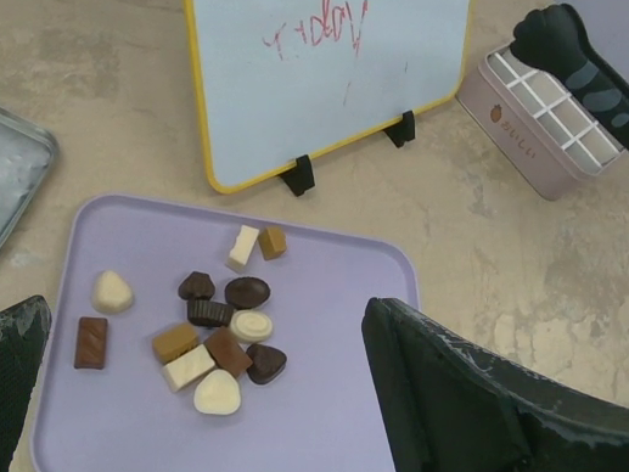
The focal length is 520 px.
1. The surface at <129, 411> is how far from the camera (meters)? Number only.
0.355
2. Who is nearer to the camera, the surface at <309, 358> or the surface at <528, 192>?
surface at <309, 358>
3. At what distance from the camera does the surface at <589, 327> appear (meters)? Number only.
0.584
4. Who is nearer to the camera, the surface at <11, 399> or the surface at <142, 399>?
surface at <11, 399>
